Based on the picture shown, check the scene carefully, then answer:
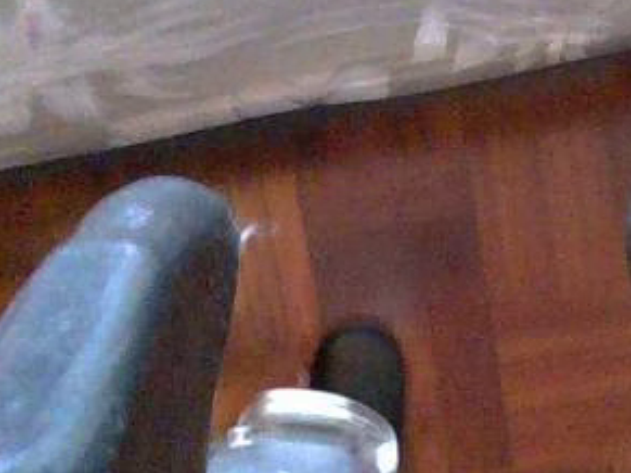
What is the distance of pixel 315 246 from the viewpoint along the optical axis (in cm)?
64.7

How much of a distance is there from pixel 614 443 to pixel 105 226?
0.637m

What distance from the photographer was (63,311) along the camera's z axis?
0.067 m

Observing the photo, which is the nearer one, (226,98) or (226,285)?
(226,285)

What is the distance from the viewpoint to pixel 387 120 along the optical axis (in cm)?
63.4

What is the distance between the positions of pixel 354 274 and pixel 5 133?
0.251 metres

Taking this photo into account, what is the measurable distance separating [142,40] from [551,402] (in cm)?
39.5

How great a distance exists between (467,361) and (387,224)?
12.1cm

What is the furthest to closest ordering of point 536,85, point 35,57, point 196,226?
point 536,85
point 35,57
point 196,226

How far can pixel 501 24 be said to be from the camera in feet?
1.633

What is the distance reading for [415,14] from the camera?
18.62 inches

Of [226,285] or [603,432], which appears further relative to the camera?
[603,432]

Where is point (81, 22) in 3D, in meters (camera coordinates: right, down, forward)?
(-0.109, -0.100, 0.439)

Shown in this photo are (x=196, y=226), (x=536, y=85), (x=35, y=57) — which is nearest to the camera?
(x=196, y=226)

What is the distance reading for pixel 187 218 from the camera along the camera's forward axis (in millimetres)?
84

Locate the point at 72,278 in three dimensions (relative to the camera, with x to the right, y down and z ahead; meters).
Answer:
(-0.019, 0.003, 0.071)

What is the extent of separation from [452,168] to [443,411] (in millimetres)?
185

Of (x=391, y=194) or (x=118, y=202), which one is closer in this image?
(x=118, y=202)

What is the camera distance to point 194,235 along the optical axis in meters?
0.082

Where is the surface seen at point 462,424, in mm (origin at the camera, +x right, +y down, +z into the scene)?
(114, 145, 647)

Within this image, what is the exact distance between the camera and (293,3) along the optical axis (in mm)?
449

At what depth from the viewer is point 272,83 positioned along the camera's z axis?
1.723 ft

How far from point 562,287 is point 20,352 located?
613mm
